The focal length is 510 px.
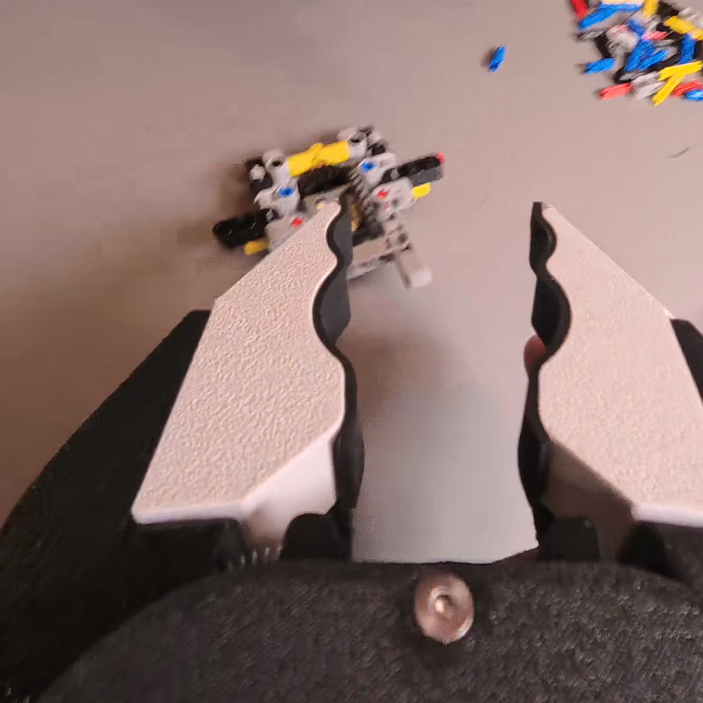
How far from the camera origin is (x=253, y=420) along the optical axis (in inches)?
3.14

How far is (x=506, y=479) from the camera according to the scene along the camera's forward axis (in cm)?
17.5

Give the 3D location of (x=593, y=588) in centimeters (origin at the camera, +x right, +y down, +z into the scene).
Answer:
(2.5, 2.3, 5.3)

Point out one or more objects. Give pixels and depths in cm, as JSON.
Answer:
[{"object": "table", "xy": [104, 72], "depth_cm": 24.5}]

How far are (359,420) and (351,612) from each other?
0.131m

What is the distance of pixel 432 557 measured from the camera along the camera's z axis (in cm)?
17.3

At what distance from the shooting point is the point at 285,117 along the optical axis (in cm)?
22.8

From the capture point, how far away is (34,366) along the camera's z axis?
206 millimetres

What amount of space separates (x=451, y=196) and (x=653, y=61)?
0.449 ft

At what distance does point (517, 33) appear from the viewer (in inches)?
9.10

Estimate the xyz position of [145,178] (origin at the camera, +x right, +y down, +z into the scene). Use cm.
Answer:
(-8.4, -7.7, 22.5)

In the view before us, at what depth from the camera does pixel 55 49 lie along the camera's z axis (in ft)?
0.828

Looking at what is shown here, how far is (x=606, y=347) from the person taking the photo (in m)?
0.080

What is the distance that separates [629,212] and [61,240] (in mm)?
234

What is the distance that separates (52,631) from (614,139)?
0.804ft
